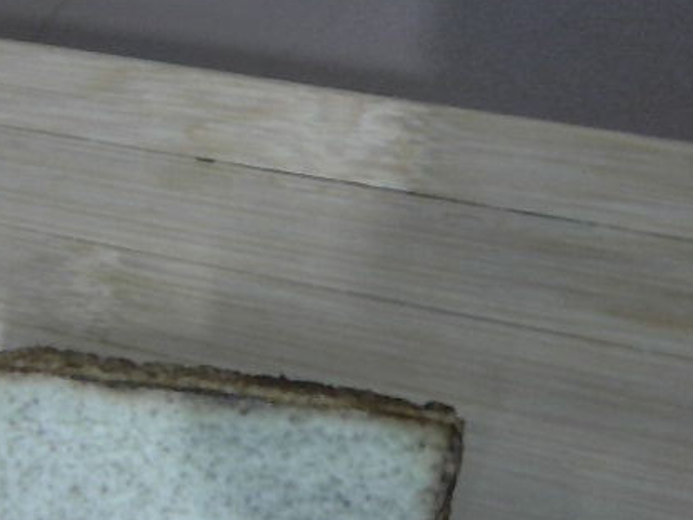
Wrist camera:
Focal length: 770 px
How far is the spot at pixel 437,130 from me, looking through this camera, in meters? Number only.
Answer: 0.155
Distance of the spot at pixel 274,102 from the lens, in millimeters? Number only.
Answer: 162
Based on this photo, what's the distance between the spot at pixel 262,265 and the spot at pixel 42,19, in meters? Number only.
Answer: 0.086
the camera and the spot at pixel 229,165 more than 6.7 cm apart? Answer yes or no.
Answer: yes
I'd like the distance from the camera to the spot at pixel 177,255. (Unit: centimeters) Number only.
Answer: 16.9
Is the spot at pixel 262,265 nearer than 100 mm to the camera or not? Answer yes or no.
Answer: no
